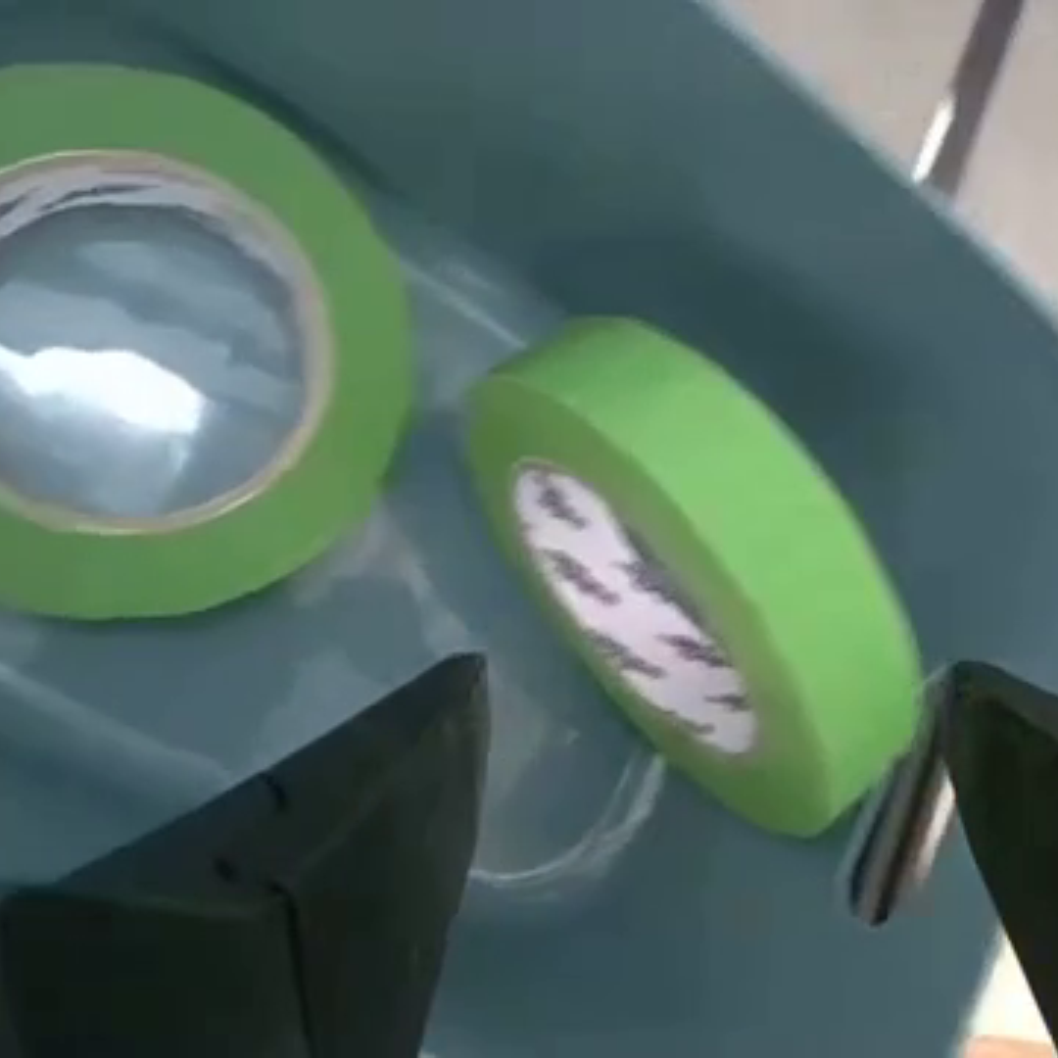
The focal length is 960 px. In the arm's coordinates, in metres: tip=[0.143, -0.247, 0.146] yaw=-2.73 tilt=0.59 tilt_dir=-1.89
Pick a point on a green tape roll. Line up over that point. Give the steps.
Green tape roll: at (683, 542)
Where the gripper would land: (436, 638)
Gap right in the image ~ 0.019 m
Gap up in the image ~ 0.021 m
Image right, in the arm's axes = (cos(yaw), sin(yaw)) = (cos(-2.73), sin(-2.73)) = (-0.916, -0.400)
Image up, in the arm's axes = (-sin(yaw), cos(yaw)) = (0.400, -0.916)
Move = gap right * image right + gap up * image up = 0.019 * (-0.916, -0.400) + 0.021 * (0.400, -0.916) = (-0.009, -0.027) m
Target = tip + move = (0.143, -0.247) + (-0.009, -0.027) = (0.134, -0.274) m
Length of the move = sqrt((-0.009)**2 + (-0.027)**2) = 0.028 m
Already lined up (within 0.02 m)? 0.028 >= 0.02, so no
